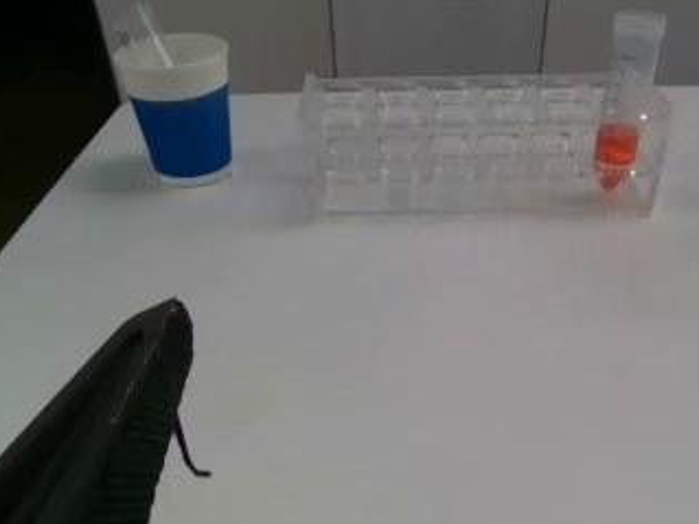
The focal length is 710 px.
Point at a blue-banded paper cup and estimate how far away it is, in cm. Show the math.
Location: (176, 90)
Endpoints: (170, 36), (176, 185)
Size in pixels = √((176 − 170)² + (185 − 36)²) = 149 px
Physical size ≈ 11.0 cm
Depth = focal length × physical size / size in pixels = 710 × 11.0 / 149 = 52.4 cm
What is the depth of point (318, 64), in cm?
133.7
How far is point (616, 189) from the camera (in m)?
0.482
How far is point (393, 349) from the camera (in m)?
0.383
